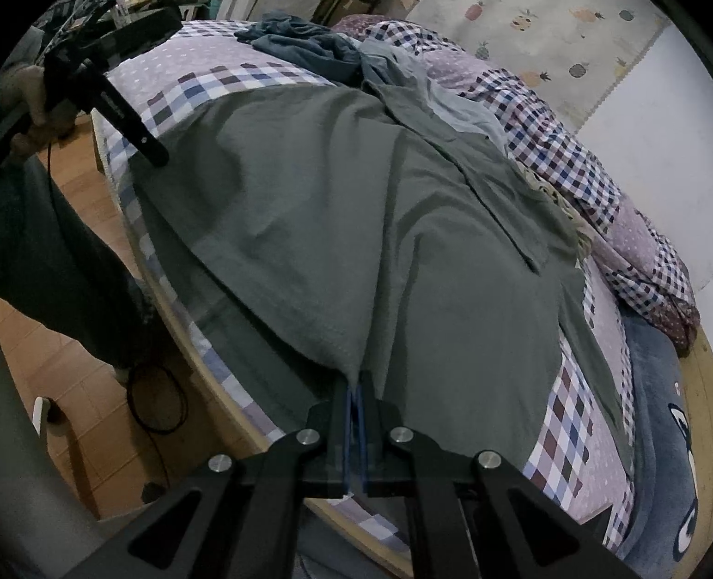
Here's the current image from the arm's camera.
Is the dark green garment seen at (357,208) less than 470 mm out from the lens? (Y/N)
Y
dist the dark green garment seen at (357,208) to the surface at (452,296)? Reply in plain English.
The actual distance between the dark green garment seen at (357,208) and the surface at (452,296) is close to 98 mm.
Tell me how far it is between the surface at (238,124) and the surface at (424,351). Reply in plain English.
Taking depth into account, the surface at (238,124) and the surface at (424,351) are 259 mm apart.
